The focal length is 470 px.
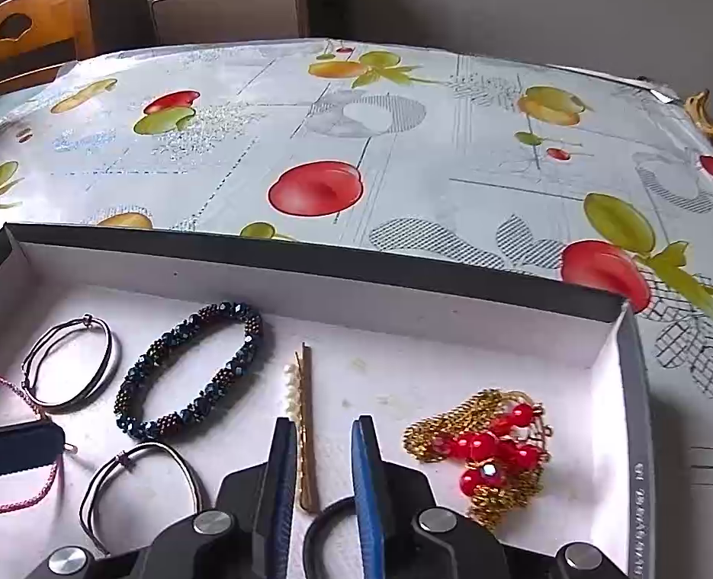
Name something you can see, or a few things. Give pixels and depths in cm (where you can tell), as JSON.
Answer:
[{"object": "shallow white-lined tray", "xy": [615, 354], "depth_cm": 14.9}, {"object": "pearl hair clip", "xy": [303, 423]}, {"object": "black cord bracelet", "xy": [325, 575]}]

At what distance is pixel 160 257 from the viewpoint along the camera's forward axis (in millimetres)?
189

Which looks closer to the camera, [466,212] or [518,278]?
[518,278]

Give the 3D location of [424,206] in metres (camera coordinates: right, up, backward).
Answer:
(0.037, 0.045, -0.252)

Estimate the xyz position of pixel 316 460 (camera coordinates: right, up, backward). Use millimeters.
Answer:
(-13, -57, -150)

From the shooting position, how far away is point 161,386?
0.171m

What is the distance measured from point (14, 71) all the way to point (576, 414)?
3.123 ft

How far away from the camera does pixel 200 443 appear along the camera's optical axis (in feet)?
0.507

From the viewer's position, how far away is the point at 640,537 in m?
0.096

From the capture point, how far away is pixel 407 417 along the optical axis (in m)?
0.161

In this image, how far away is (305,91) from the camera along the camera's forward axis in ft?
1.223

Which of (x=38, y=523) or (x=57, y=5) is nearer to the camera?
(x=38, y=523)

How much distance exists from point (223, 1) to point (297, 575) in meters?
1.073

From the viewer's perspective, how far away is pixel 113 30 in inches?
45.13

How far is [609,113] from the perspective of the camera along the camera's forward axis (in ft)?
1.158

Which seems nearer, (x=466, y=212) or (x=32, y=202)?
(x=466, y=212)

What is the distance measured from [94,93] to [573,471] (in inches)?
21.85

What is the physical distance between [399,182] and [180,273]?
0.139 meters
